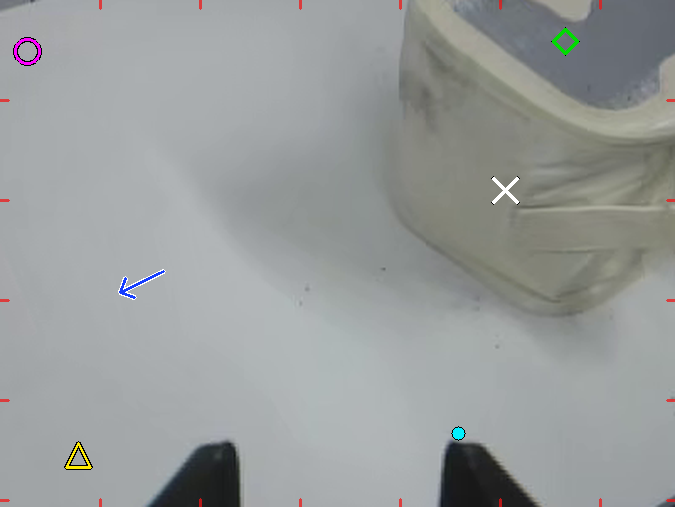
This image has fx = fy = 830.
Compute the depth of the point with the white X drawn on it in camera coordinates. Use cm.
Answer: That's 39.6 cm.
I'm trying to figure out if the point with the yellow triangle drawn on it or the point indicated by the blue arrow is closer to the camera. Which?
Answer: Closer: the point with the yellow triangle drawn on it
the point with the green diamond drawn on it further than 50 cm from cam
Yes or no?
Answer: no
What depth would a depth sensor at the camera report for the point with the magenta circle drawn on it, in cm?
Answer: It's 62.2 cm away.
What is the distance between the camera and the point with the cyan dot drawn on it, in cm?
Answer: The depth is 39.7 cm.
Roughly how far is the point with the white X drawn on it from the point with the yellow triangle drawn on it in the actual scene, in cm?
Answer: Best guess: 23.9 cm.
